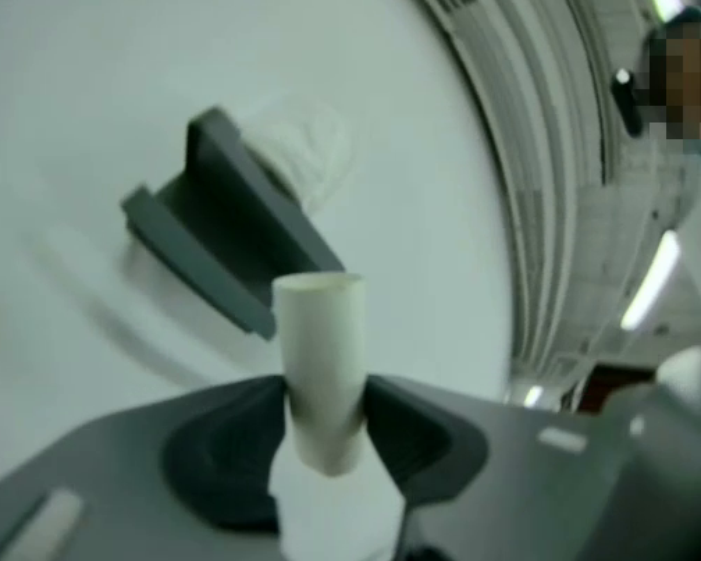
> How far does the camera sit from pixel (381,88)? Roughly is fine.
~347 millimetres.
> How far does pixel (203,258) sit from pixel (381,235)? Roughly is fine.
~297 millimetres.
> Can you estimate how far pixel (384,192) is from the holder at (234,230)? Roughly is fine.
~269 millimetres.
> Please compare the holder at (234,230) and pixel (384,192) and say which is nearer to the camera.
The holder at (234,230).
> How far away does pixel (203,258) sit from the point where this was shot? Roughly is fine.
~109 millimetres.
